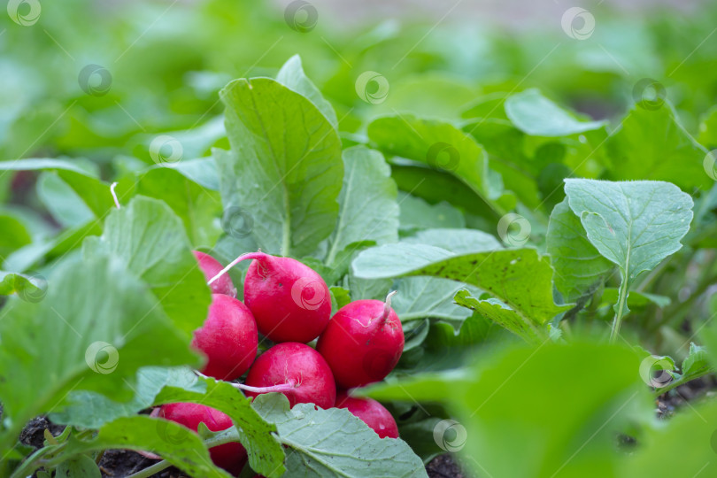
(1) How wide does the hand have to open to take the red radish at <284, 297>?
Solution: Roughly 2.5 centimeters.
